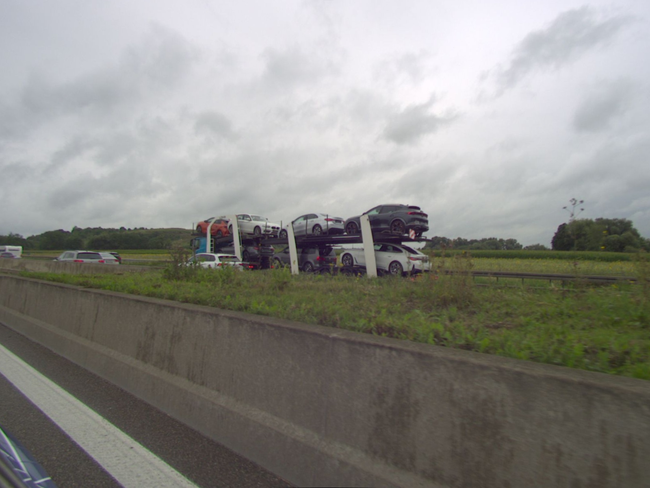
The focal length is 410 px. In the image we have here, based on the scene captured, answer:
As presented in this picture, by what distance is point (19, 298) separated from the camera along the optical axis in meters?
7.60

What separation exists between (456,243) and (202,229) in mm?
27163

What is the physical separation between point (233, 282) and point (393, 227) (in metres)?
13.0

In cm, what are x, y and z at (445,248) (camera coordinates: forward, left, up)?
(406, -122, -4)

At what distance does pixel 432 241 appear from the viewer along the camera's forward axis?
63.1ft

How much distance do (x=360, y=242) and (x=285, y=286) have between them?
1607 centimetres

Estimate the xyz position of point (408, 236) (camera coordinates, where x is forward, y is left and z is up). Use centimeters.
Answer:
(1761, -363, 32)

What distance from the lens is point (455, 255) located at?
423 cm

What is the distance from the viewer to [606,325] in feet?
9.52

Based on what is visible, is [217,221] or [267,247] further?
[217,221]

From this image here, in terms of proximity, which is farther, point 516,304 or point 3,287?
point 3,287

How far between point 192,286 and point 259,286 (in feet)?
4.19

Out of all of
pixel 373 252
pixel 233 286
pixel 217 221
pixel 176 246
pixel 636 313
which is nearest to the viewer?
pixel 636 313

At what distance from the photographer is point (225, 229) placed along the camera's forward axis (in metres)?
27.5

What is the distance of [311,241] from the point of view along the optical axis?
2154 cm

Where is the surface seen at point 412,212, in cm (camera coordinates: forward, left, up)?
(1789, -385, 137)

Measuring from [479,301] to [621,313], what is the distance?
44.1 inches

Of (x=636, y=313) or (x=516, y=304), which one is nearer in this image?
(x=636, y=313)

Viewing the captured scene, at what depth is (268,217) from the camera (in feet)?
87.4

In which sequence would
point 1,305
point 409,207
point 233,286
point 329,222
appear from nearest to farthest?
point 233,286, point 1,305, point 409,207, point 329,222

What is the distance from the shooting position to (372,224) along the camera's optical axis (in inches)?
737

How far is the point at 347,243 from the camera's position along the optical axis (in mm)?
22795

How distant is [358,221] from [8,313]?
47.8ft
